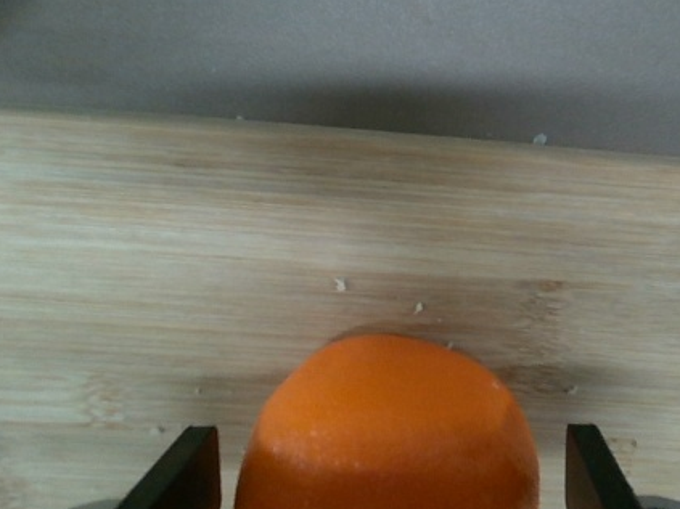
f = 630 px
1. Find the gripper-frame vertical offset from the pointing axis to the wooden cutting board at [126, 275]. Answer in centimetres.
up 4.3
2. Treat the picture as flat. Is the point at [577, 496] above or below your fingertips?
below
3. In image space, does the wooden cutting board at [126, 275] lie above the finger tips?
yes
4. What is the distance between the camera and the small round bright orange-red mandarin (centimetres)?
13.1
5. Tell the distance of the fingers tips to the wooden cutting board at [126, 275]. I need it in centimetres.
8.5
